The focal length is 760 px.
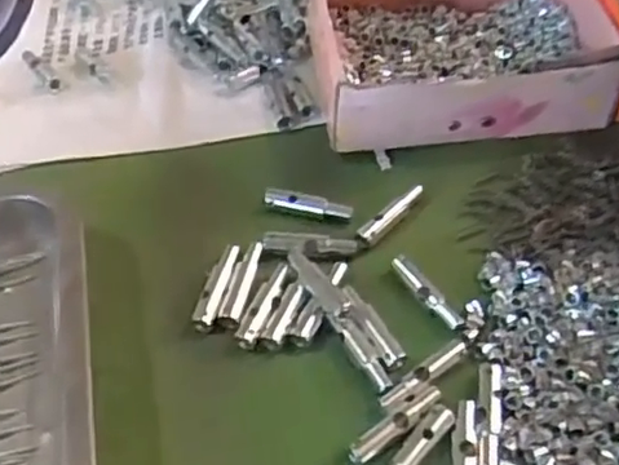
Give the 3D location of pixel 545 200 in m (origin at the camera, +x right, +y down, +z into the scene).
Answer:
(0.131, -0.018, 0.416)

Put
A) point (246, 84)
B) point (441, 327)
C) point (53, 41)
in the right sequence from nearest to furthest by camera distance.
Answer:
point (441, 327), point (246, 84), point (53, 41)

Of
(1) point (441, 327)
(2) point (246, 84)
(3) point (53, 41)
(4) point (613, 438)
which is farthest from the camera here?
(3) point (53, 41)

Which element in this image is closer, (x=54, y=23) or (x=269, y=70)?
(x=269, y=70)

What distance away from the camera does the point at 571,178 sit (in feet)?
1.398

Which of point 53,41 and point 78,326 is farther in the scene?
point 53,41

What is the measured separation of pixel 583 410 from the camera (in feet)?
1.138

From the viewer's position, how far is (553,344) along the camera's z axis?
36.8 centimetres

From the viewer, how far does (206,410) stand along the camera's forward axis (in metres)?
0.363

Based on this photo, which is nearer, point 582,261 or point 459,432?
point 459,432

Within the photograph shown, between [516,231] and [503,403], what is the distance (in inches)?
4.04

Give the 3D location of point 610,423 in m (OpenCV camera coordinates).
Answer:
(0.138, 0.087, 0.342)

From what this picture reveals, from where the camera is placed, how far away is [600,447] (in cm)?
33.5

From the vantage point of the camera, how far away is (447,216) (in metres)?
0.426

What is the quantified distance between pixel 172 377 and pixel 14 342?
8.5cm

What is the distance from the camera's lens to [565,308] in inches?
14.92

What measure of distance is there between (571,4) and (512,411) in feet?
0.910

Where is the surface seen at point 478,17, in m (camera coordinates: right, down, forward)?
(0.118, -0.150, 0.521)

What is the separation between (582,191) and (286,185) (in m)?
0.169

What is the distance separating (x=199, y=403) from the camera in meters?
0.365

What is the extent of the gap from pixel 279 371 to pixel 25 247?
0.160 meters

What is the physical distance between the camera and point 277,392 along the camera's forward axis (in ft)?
1.196

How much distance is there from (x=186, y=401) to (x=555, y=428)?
0.173 m
